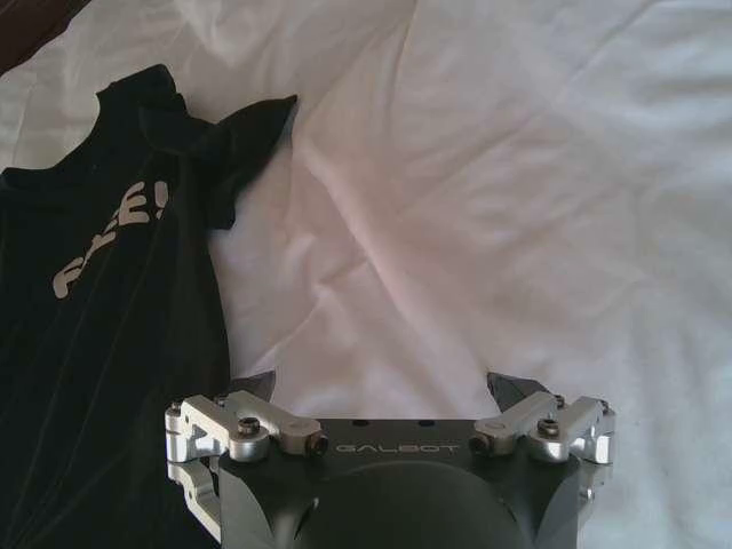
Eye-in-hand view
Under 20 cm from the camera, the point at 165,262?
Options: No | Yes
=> No
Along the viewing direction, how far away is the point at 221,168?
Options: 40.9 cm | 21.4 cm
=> 40.9 cm
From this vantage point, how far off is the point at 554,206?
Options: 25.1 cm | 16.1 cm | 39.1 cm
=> 25.1 cm
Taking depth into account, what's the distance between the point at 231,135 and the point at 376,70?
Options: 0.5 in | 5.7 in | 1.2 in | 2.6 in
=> 5.7 in
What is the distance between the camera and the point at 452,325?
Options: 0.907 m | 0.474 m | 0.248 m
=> 0.248 m
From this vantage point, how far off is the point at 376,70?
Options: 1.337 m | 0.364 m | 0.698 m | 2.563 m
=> 0.364 m
